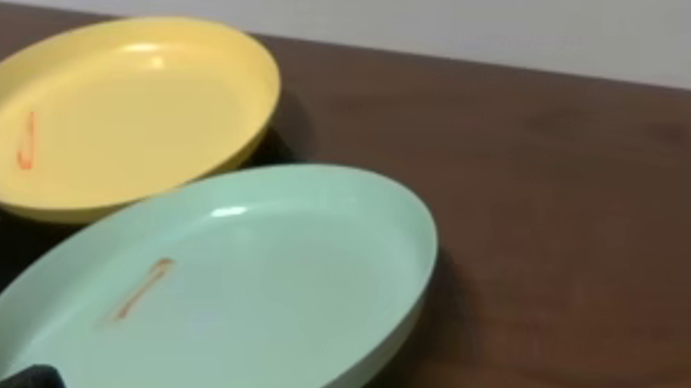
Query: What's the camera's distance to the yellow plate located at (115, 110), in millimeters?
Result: 471 mm.
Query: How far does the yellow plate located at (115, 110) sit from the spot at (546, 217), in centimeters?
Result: 25.8 cm.
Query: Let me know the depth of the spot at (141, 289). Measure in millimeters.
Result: 354 mm.
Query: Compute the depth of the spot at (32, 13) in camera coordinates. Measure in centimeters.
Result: 64.4 cm.
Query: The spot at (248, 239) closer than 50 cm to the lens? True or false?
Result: True.
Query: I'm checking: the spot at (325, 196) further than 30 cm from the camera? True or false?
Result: True.
